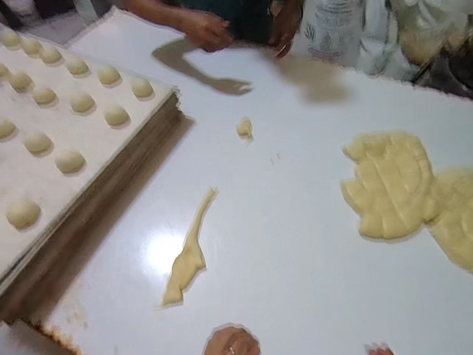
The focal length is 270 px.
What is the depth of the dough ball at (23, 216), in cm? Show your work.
Edges: (5, 213), (40, 213)
Physical size ≈ 6.1 cm
Apparent size = 40 - 5 = 35 px
Depth = focal length · physical size / apparent size = 270 · 6.1 / 35 = 47.1 cm
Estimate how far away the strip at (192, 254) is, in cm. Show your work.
Edges: (216, 189), (161, 306)
Physical size ≈ 27.6 cm
Apparent size = √((216 - 161)² + (306 - 189)²) = 129 px
Depth = focal length · physical size / apparent size = 270 · 27.6 / 129 = 57.8 cm
